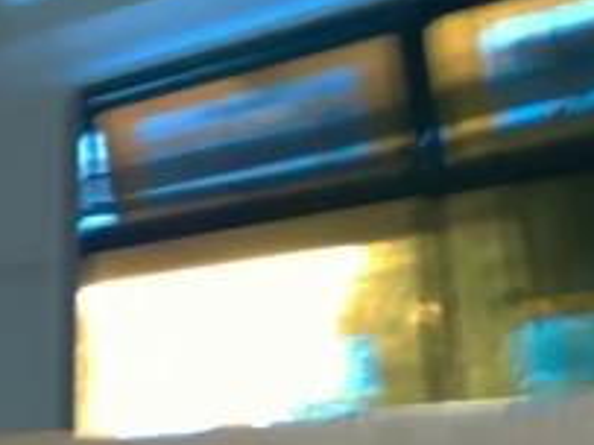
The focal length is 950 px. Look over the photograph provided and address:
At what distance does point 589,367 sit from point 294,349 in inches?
31.64

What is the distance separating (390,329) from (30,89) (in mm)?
1603

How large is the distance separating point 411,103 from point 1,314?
1.55 meters

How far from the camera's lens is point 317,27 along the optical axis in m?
3.13

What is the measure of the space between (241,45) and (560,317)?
131.2 centimetres

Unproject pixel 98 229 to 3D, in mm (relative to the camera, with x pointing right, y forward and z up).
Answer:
(-716, 3363, -26)

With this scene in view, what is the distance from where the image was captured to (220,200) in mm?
3185

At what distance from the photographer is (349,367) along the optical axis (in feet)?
9.44

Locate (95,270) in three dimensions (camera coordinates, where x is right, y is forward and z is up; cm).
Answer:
(-71.8, 331.8, -17.1)

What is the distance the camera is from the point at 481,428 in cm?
94.4

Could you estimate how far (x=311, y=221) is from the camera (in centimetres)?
303.6

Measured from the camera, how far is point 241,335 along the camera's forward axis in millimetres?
3031

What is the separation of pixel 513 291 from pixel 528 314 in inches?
2.87

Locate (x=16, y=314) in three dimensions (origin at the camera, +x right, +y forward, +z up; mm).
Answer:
(-990, 3246, -327)

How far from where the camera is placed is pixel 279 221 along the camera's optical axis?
308.3cm

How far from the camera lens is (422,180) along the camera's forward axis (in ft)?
9.60

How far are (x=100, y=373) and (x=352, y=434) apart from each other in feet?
7.64

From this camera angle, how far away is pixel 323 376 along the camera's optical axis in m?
2.90
